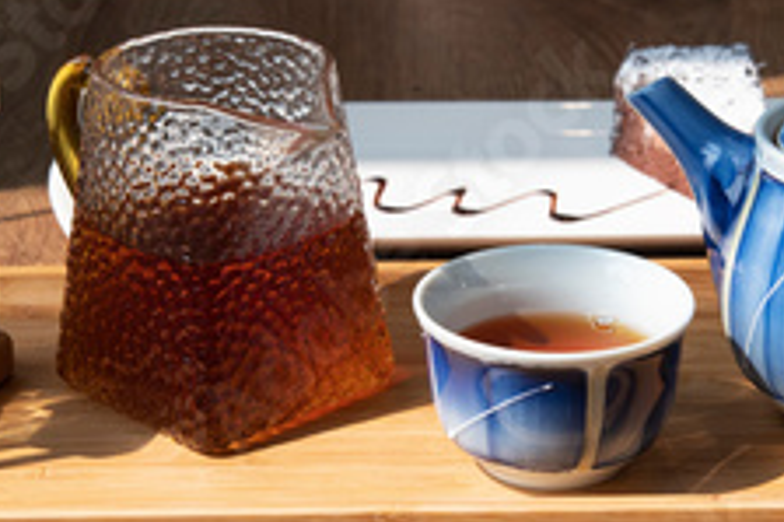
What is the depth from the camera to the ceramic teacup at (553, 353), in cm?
68.6
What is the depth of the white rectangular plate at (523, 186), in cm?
98.7
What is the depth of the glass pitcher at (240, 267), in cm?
74.0
